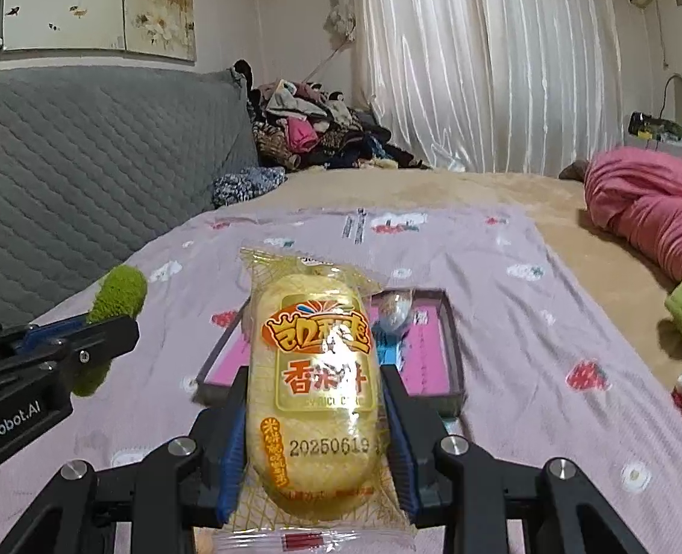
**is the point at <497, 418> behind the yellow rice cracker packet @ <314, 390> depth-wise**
yep

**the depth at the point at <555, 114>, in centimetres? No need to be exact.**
The distance between the lens and the point at <555, 114> is 232 cm.

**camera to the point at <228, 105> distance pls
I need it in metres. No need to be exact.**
The point at <228, 105> appears at a camera distance of 1.59 m.

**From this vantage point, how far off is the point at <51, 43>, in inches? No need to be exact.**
The distance between the lens and the point at <51, 43> is 28 in.

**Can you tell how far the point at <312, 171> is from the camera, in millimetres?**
The depth of the point at <312, 171> is 1826 mm.

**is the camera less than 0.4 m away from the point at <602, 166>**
nope

